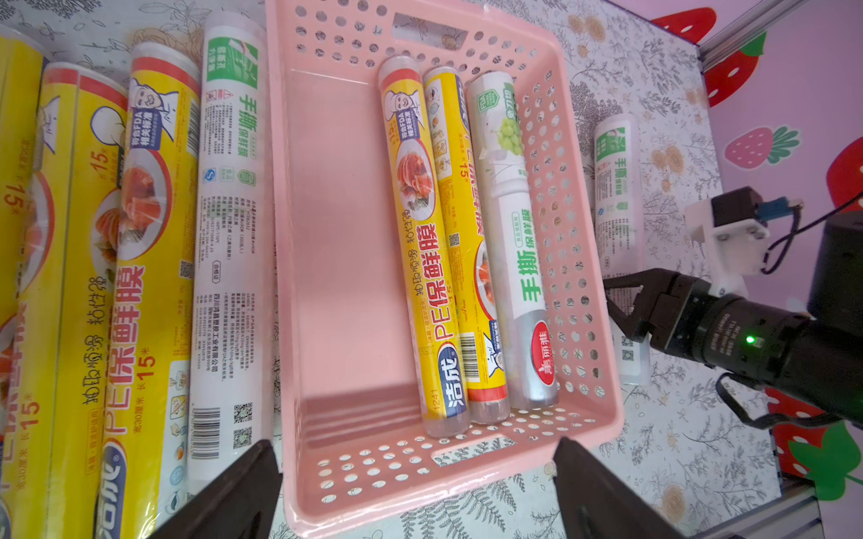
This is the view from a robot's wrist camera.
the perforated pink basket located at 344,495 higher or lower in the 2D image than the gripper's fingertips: lower
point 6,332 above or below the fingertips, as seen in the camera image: above
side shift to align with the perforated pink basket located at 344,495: 5 cm left
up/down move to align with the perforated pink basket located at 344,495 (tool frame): 10 cm down
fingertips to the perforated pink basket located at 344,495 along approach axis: 4 cm
